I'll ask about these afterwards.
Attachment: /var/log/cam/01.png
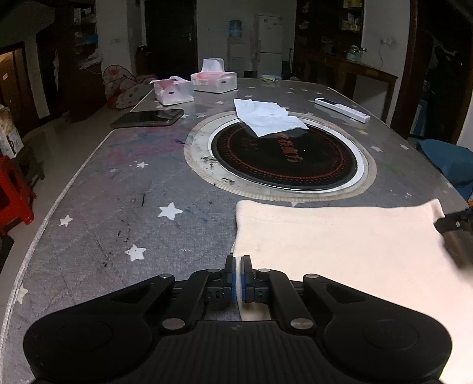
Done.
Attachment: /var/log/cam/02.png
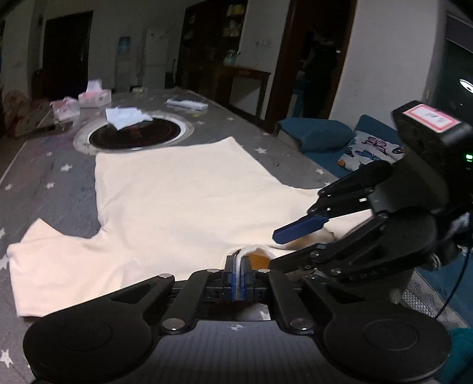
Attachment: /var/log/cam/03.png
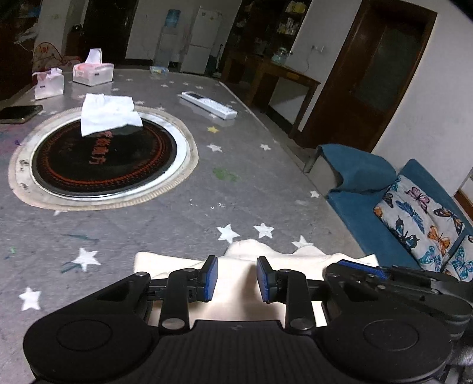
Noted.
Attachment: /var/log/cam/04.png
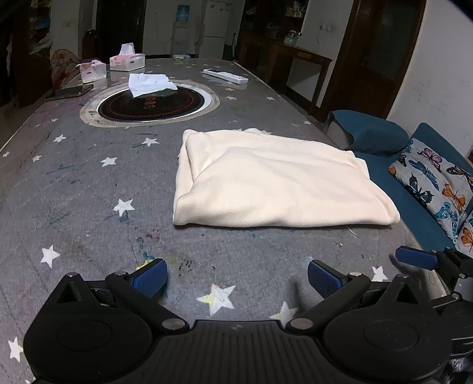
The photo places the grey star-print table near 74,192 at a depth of 0.20 m.
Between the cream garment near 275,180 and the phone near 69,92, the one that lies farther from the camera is the phone.
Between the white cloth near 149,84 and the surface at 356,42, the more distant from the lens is the surface at 356,42.
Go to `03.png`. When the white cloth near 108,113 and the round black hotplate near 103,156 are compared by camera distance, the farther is the white cloth.
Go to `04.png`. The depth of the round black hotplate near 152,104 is 0.40 m.
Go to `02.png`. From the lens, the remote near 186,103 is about 0.69 m away.
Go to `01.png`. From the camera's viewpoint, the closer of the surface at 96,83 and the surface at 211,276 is the surface at 211,276.
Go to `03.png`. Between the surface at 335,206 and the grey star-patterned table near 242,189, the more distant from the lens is the surface at 335,206.
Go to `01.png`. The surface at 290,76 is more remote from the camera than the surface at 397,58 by 2.40 m.
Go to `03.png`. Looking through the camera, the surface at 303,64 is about 2.13 m away.
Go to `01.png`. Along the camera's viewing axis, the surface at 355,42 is 2.03 m out.
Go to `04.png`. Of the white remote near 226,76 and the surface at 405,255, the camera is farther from the white remote near 226,76.
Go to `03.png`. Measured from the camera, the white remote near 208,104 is 0.47 m away.
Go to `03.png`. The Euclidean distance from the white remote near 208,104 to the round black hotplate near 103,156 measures 0.30 m.
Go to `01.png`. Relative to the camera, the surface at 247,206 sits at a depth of 0.22 m.
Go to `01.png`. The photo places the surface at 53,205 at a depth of 0.23 m.
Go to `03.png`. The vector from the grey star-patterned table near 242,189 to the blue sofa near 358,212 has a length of 0.95 m.
